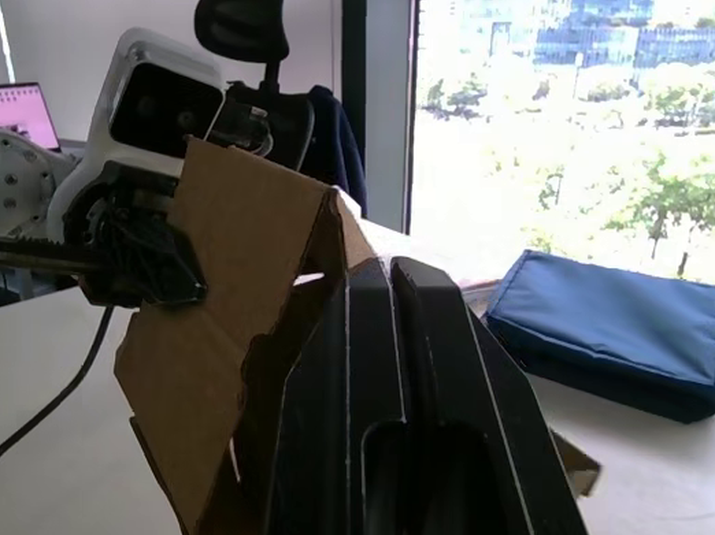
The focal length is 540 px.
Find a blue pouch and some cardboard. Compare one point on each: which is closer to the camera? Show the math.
Blue pouch: at (636, 340), depth ≈ 45.8 cm
Cardboard: at (260, 223), depth ≈ 14.7 cm
Comparison: 14.7 < 45.8
Closer to the camera: cardboard
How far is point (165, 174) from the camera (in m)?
0.23
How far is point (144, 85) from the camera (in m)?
0.22
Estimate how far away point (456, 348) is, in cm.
7.0
